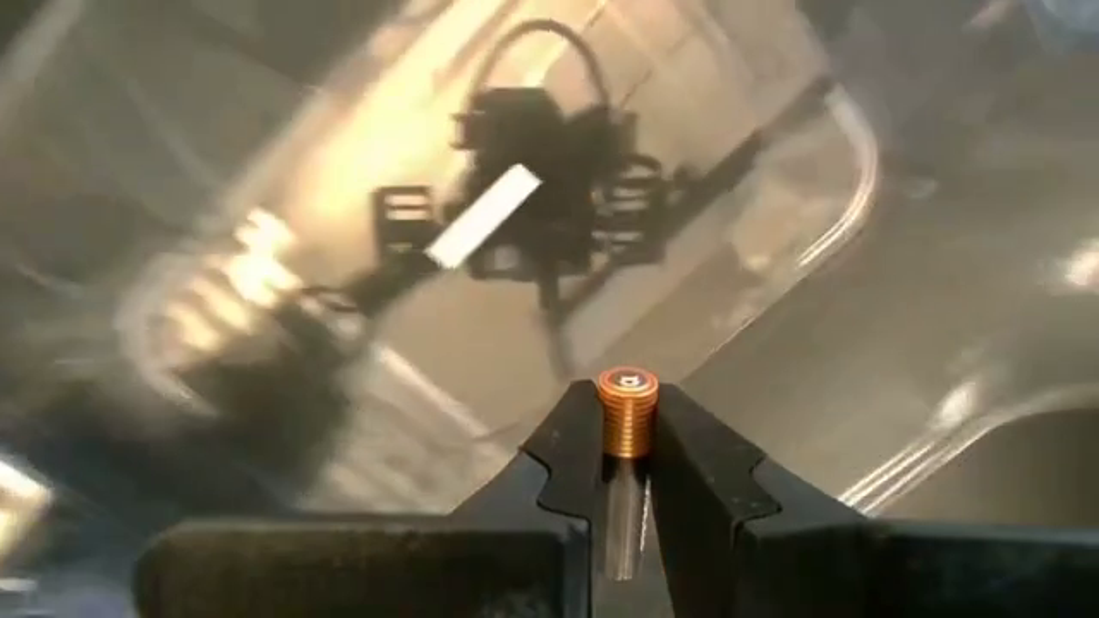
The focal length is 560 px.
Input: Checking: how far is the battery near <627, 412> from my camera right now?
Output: Its depth is about 8.9 centimetres.
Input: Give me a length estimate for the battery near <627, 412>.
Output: around 1.5 centimetres
